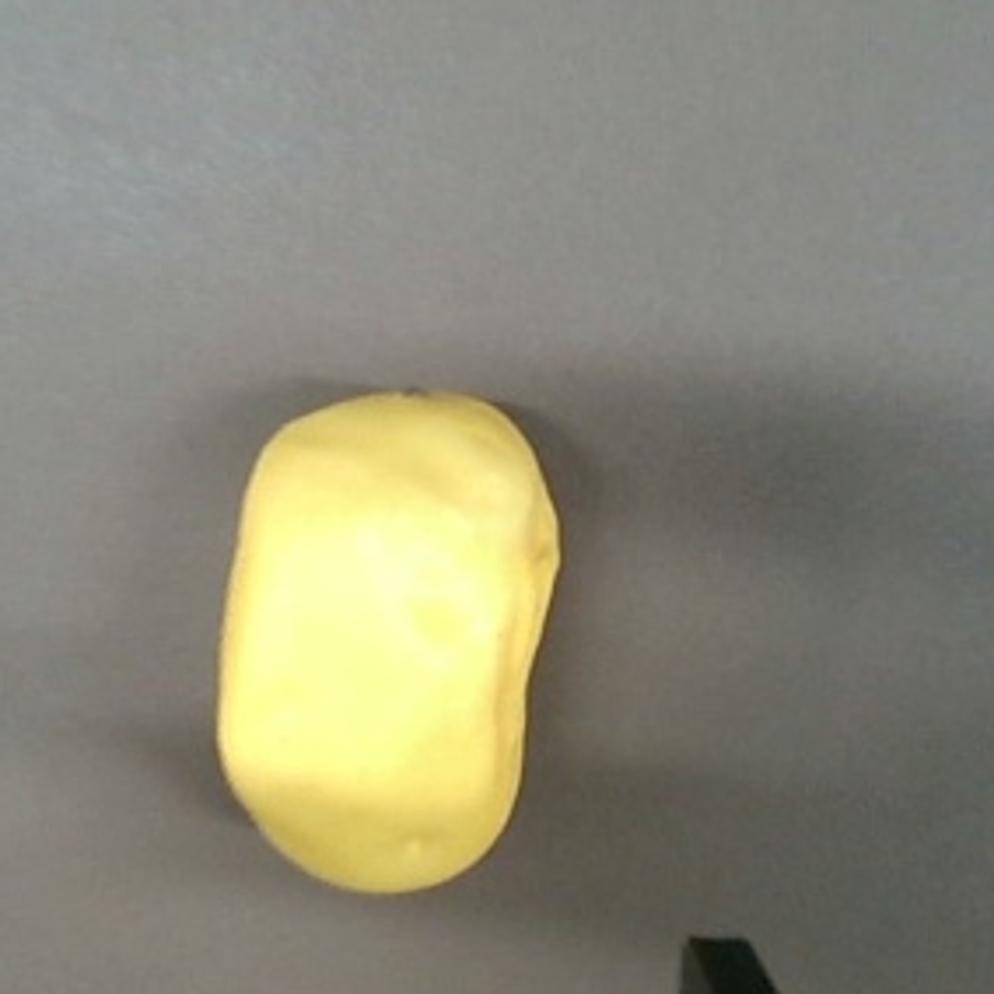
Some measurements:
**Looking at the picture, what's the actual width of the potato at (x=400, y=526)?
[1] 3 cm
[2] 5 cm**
[2]

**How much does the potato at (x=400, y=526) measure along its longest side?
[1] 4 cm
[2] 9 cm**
[2]

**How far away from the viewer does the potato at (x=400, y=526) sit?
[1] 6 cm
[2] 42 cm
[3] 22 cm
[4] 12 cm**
[3]

